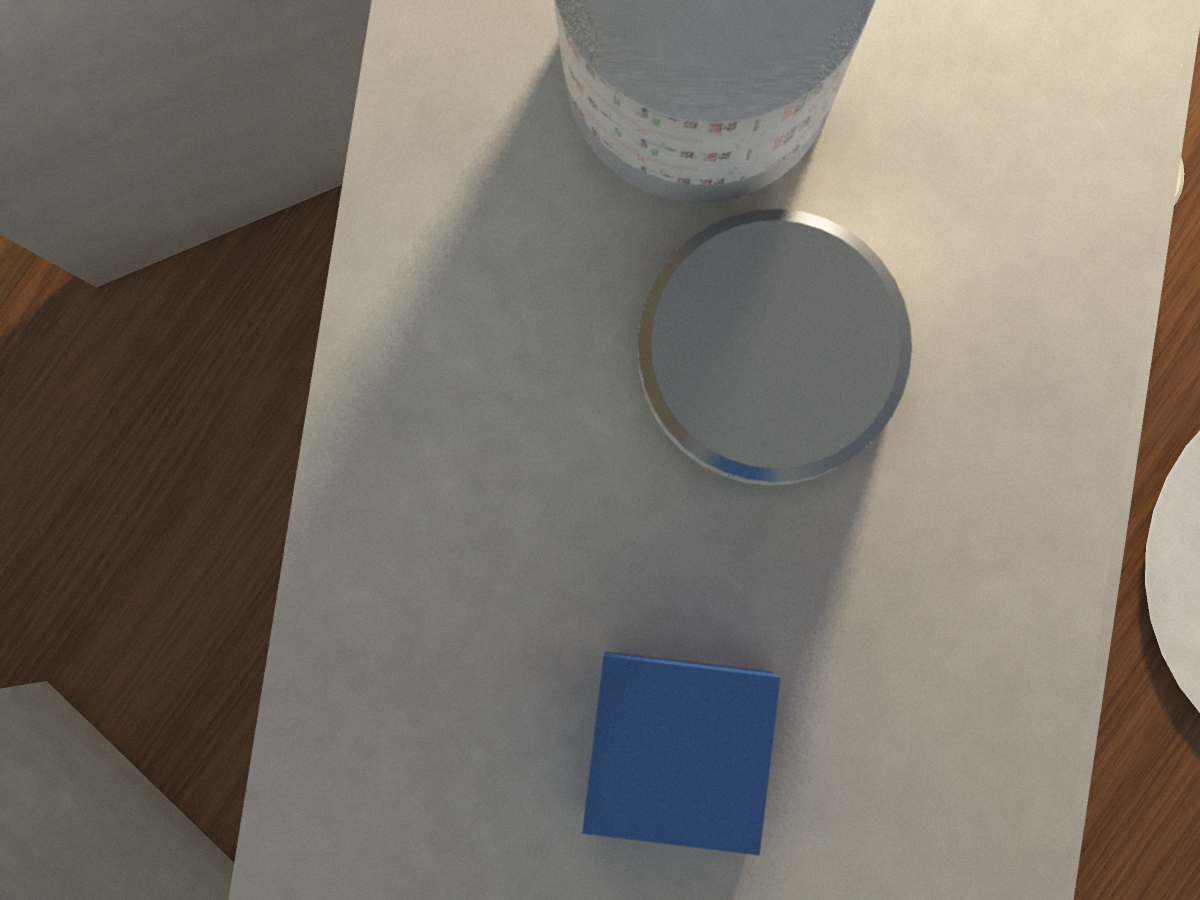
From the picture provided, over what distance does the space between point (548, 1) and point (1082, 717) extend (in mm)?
287

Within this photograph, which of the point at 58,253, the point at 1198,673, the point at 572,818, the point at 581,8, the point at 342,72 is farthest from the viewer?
the point at 1198,673

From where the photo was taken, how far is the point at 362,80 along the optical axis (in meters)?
0.881

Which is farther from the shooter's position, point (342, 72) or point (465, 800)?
point (342, 72)

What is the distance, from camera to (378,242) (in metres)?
0.879

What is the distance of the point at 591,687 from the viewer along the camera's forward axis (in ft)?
2.857

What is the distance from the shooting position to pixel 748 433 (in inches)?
33.03

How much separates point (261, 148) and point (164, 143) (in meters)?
0.100

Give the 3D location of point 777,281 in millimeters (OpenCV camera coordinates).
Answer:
(55, -52, 841)

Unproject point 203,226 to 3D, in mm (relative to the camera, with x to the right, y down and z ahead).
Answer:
(-211, -119, 1444)

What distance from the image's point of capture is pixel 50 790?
50.14 inches

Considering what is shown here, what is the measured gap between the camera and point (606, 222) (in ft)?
2.881

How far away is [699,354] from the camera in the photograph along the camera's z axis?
0.840 metres

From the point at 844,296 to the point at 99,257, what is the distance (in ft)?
2.177

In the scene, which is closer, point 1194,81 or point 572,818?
point 572,818

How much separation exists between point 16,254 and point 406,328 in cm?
130.3

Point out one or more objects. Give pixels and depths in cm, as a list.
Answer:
- block (681,753): 81.6 cm

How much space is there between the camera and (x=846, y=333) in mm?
840
